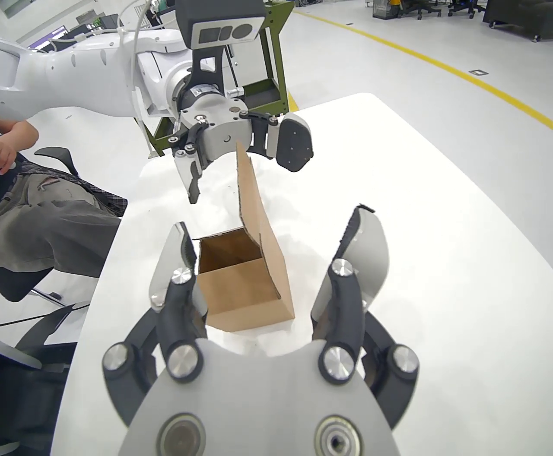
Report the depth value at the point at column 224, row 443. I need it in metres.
The point at column 224, row 443 sits 0.045 metres from the camera.
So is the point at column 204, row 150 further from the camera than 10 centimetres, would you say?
Yes.
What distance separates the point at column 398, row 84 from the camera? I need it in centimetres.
The point at column 398, row 84 sits 161.3 centimetres from the camera.
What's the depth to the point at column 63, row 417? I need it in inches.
The point at column 63, row 417 is at a depth of 8.9 inches.
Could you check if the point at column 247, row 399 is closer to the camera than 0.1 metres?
Yes.
